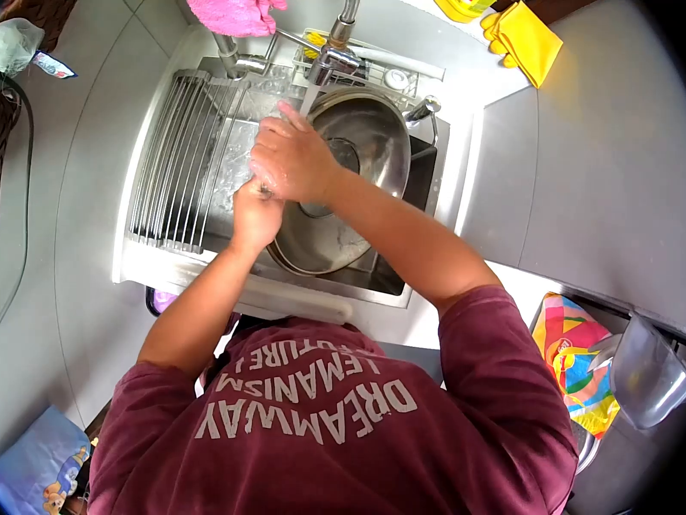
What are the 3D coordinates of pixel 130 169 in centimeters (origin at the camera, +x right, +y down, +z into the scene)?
(-41.0, -17.3, 37.0)

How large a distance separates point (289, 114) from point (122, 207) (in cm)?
38.4

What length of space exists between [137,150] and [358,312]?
1.882 ft

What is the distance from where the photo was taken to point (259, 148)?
0.968 feet

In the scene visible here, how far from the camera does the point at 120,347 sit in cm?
41.8

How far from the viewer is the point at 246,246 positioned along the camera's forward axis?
31.8cm

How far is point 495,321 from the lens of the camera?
218 millimetres

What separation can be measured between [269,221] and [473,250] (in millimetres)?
253

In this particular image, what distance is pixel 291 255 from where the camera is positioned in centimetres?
44.1

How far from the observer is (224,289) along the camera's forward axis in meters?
0.300

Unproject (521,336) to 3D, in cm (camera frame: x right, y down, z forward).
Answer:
(17.2, 7.5, 20.2)

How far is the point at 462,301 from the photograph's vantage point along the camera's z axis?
10.06 inches

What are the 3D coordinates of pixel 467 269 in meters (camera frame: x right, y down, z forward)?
(0.138, 0.013, 0.269)

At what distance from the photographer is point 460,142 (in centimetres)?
52.9

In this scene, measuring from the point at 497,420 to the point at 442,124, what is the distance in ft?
1.905

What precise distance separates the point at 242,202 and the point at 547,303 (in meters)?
0.864

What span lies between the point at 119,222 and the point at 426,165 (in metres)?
0.676

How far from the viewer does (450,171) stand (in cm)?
53.9
